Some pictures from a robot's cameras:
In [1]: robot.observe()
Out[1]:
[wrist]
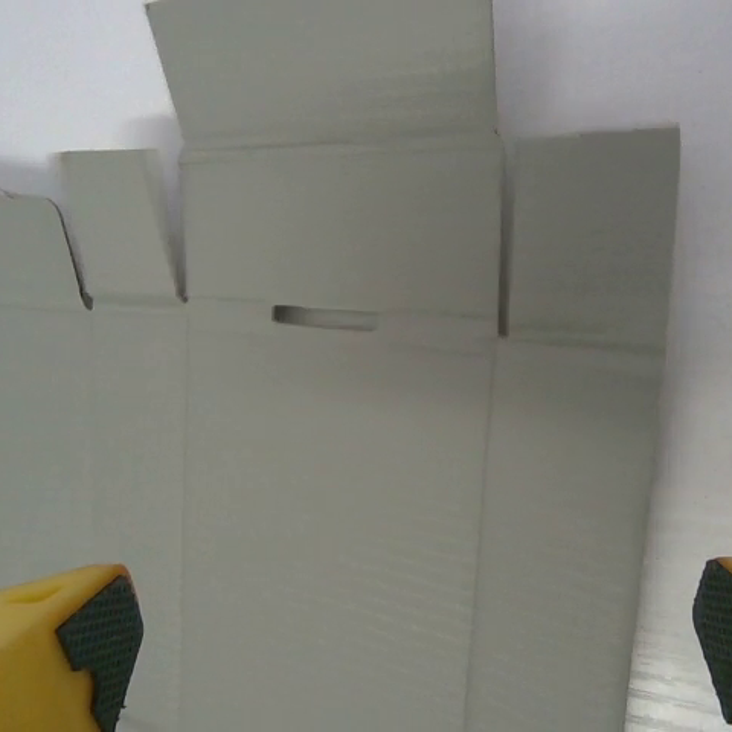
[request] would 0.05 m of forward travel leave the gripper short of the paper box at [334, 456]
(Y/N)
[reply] Y
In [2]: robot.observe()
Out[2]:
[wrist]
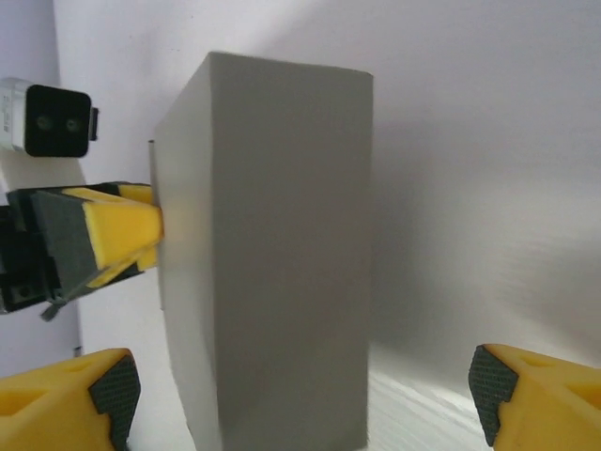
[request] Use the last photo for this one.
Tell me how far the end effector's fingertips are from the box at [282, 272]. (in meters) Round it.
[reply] My estimate: 0.03 m.
